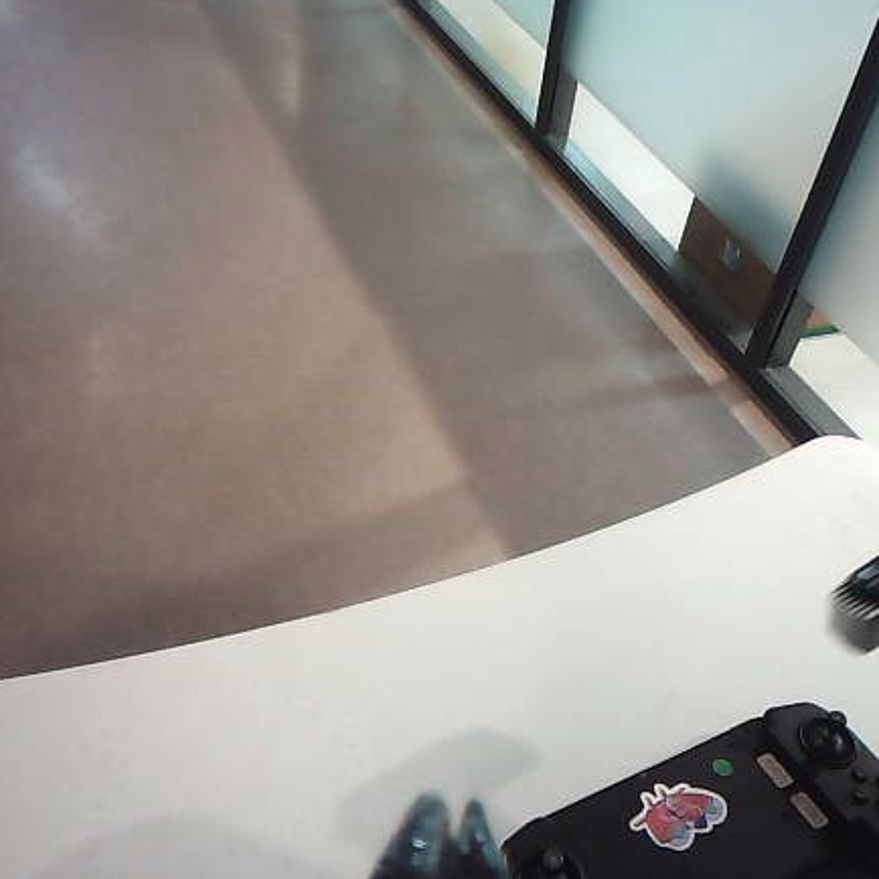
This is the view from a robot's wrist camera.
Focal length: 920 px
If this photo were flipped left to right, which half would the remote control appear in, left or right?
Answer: Left.
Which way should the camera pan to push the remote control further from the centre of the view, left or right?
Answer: Left.
